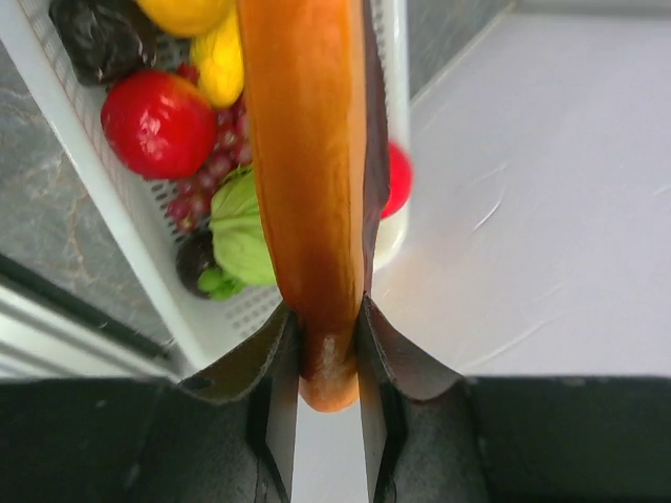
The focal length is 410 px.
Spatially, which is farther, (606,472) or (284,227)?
(284,227)

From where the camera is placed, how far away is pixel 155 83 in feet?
0.884

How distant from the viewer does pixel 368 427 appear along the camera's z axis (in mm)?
107

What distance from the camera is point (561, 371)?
33.1cm

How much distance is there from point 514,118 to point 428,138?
0.106m

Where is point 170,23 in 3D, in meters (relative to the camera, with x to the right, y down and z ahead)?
(-0.101, -0.142, 0.251)

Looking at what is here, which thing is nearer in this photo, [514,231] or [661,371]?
[661,371]

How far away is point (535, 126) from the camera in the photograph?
48.5cm

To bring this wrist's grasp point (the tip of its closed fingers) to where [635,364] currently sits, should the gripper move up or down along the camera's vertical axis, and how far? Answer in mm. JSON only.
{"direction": "down", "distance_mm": 66}

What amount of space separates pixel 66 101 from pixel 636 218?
1.497 ft

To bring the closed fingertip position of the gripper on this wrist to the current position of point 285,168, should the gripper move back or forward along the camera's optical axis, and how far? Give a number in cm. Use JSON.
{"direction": "back", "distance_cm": 5.0}

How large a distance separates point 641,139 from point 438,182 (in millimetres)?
209

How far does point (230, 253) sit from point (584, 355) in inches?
11.71

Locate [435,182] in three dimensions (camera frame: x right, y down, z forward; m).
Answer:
(0.123, -0.084, 0.495)

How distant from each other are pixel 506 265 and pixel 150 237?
32.5 centimetres

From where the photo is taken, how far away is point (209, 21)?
0.847ft

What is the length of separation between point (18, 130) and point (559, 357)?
1.467 feet

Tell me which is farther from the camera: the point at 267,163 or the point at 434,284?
the point at 434,284

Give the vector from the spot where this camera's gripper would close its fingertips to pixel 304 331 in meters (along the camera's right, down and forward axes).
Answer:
(-0.007, 0.004, -0.020)

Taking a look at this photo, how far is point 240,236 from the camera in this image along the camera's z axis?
30.5 centimetres

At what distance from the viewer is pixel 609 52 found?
505 mm

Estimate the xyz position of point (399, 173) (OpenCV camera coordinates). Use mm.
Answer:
(58, -69, 360)

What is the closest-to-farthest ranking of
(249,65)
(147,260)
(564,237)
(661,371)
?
(249,65), (147,260), (661,371), (564,237)

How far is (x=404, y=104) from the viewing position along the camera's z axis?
0.368 m

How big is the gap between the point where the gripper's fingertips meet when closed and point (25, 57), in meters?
0.187

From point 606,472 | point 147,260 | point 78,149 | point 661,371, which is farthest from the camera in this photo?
point 661,371

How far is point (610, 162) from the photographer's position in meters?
0.421
